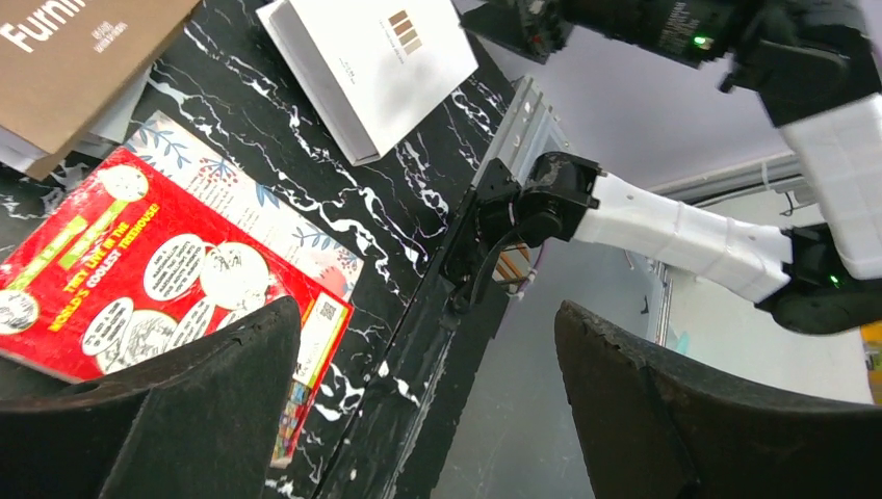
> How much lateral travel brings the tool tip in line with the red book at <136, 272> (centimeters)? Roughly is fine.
Left: 18cm.
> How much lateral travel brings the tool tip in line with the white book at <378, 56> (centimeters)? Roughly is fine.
Left: 5cm.
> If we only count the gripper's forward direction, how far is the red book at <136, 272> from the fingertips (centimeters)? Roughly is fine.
8cm.
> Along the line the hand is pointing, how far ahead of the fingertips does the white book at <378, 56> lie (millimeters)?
333mm.
